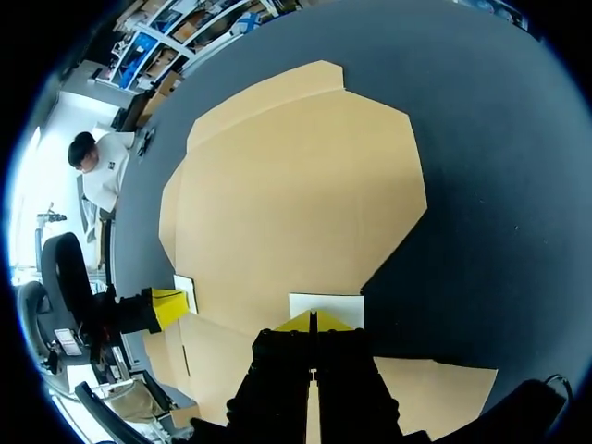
Q: I want to know how far the cardboard located at (x=288, y=185) is from the camera. Give it in centimeters. Leave out the unit.
A: 12.0
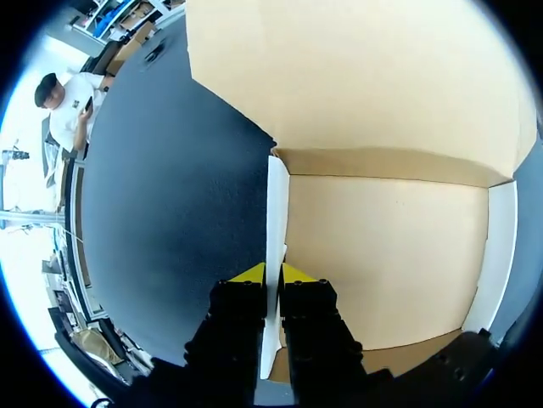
Q: I want to know how far the tray floor located at (x=382, y=256) is from the camera. Give it in centimeters. Leave out the unit.
A: 9.8
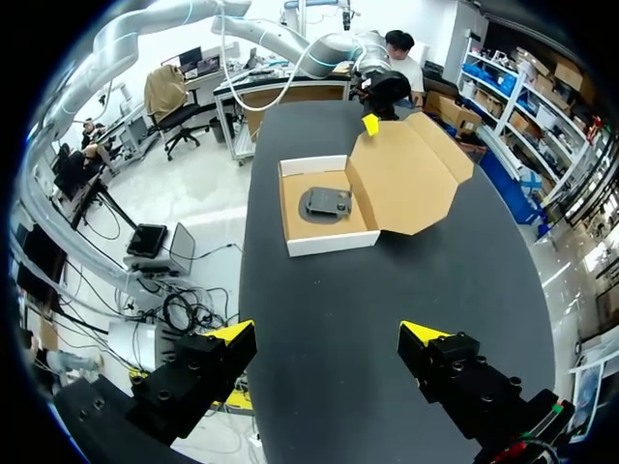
Q: I want to know how far the tray located at (x=329, y=244) is from the camera. Give it in centimeters. Leave out the unit.
A: 30.7
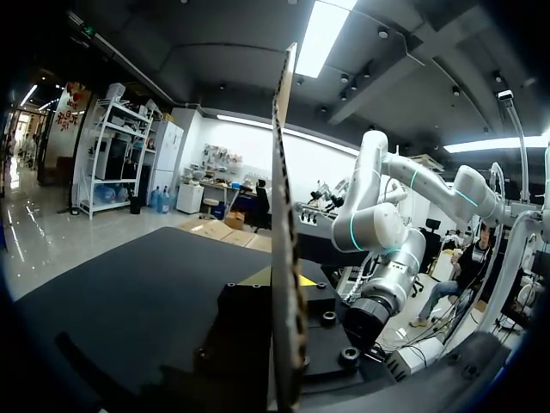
Q: I want to know how far the surface at (x=373, y=92) is from the camera. Give it in centimeters. Leave out the unit.
A: 233.8
